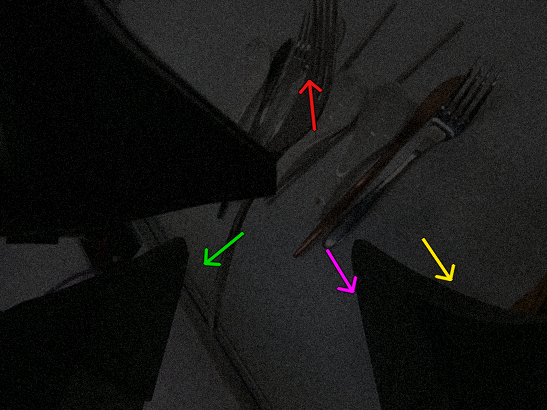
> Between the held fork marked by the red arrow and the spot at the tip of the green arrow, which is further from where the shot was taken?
the spot at the tip of the green arrow
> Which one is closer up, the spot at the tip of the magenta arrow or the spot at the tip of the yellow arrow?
the spot at the tip of the yellow arrow
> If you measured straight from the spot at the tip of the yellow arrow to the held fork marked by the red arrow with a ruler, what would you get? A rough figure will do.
approx. 8 in
